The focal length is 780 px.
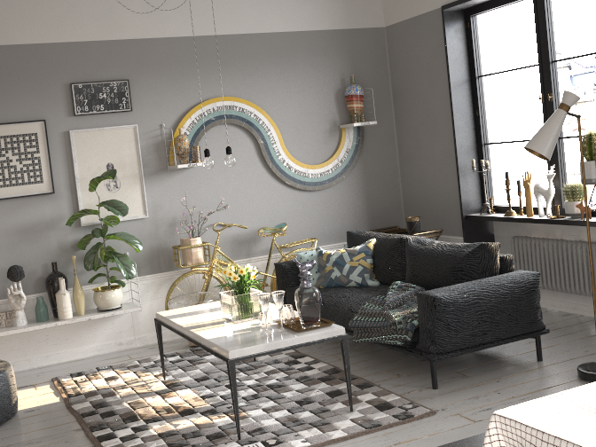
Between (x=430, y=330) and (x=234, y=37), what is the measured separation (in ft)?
11.4

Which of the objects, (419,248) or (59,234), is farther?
(59,234)

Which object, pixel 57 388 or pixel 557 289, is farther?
pixel 557 289

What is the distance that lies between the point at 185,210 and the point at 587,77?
141 feet

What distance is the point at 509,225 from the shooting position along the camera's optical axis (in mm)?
6926

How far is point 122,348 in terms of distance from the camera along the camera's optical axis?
664cm

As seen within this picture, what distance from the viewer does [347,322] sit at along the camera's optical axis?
5.58m

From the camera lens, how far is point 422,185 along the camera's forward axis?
7505 millimetres

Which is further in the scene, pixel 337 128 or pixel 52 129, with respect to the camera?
pixel 337 128

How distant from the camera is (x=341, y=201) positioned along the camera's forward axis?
755 centimetres

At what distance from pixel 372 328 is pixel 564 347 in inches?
53.5

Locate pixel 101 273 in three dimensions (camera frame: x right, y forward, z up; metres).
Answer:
(-1.60, 6.34, -0.41)

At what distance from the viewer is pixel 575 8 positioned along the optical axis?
45312mm

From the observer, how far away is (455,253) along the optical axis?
17.7 ft

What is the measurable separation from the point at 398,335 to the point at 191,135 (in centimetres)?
285

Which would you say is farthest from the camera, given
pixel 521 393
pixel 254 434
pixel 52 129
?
pixel 52 129

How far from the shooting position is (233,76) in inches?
276

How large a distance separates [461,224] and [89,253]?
324cm

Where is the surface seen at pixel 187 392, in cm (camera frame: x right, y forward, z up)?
(-73, 519, -112)

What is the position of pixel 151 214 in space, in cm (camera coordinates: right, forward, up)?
(-127, 673, 8)

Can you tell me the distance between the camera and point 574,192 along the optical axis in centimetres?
592

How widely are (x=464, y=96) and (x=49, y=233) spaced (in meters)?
3.74

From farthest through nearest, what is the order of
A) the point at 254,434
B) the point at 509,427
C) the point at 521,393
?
the point at 521,393, the point at 254,434, the point at 509,427
